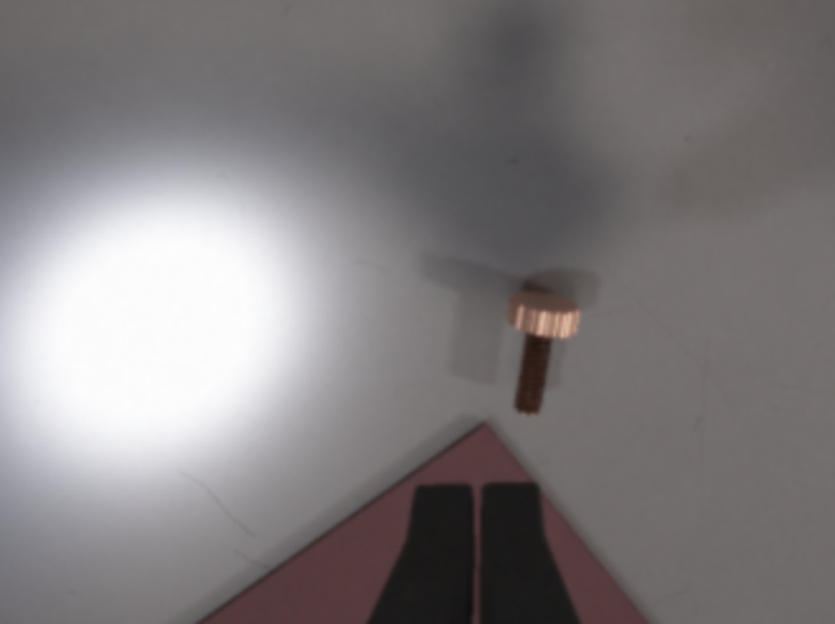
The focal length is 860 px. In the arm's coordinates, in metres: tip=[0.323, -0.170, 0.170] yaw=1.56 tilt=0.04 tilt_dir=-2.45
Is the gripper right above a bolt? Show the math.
Bolt: at (539, 325)
Spot straight below the gripper: (493, 322)
Error right in the image ≈ 0.009 m
Error up in the image ≈ 0.004 m
Image right, in the arm's axes = (cos(yaw), sin(yaw)) = (cos(1.56), sin(1.56)) = (0.011, 1.000)
Image up, in the arm's axes = (-sin(yaw), cos(yaw)) = (-1.000, 0.011)
Move = error right × image right + error up × image up = 0.009 × (0.011, 1.000) + 0.004 × (-1.000, 0.011) = (-0.004, 0.009) m
New position = tip + move = (0.323, -0.170) + (-0.004, 0.009) = (0.319, -0.161) m
Length of the move = √((-0.004)² + 0.009²) = 0.010 m
Lined up (within 0.02 m)? 0.010 < 0.02, so yes
